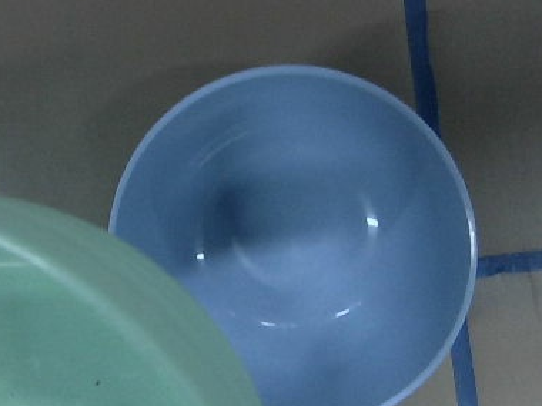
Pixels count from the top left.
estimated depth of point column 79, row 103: 0.342 meters.
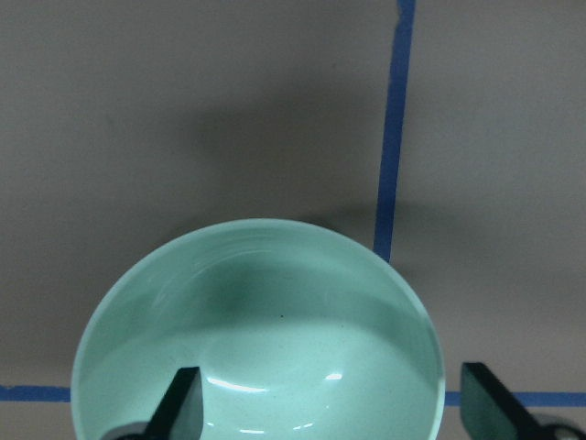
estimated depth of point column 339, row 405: 0.219 meters.
